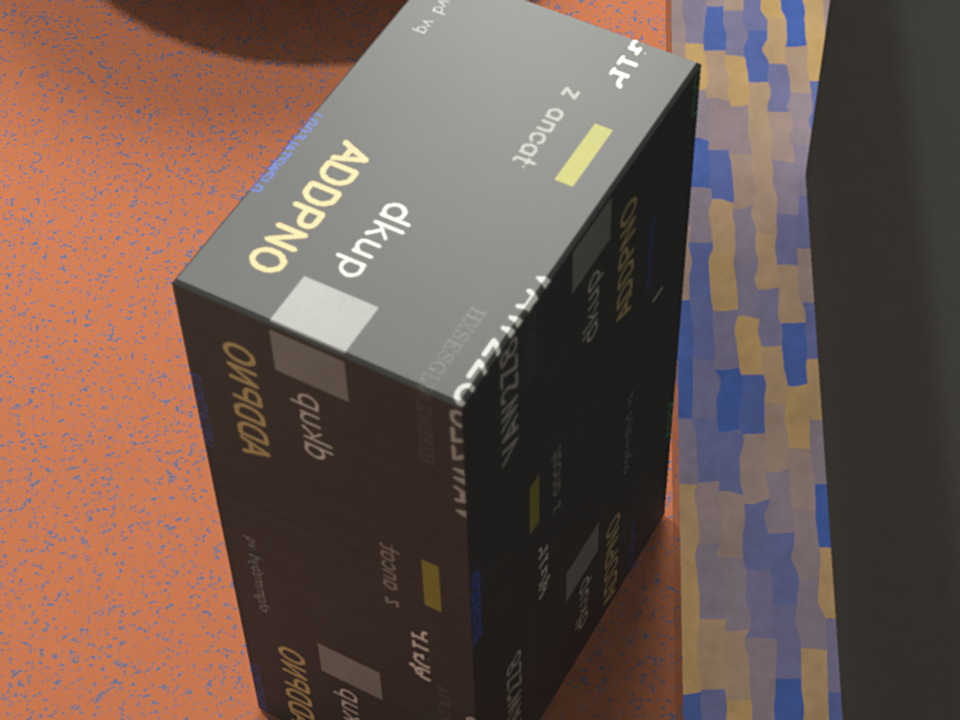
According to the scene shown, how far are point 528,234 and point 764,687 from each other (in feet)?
3.481

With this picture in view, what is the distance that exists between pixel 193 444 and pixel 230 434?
147 mm

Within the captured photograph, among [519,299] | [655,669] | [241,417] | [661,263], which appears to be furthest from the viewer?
[655,669]

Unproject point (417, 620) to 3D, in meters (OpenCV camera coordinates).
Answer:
(-0.013, 0.054, 0.445)

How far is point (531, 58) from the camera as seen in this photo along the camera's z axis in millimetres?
431

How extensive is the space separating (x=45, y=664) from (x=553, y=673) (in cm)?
12.6

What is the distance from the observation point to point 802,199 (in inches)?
66.44

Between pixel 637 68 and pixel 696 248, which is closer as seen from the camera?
pixel 637 68

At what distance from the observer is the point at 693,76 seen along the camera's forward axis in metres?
0.428

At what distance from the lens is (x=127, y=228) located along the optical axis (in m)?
0.620

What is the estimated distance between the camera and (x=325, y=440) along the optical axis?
1.346ft

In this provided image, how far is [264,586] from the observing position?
0.471 m

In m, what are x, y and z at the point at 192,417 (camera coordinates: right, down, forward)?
(-0.077, 0.015, 0.578)

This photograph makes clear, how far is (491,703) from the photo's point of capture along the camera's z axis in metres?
0.472

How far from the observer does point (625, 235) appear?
42.8 cm

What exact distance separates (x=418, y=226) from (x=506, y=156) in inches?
0.95

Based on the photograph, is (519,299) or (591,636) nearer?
(519,299)

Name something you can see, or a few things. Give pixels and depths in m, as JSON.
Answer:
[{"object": "box", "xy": [447, 362], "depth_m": 0.383}]
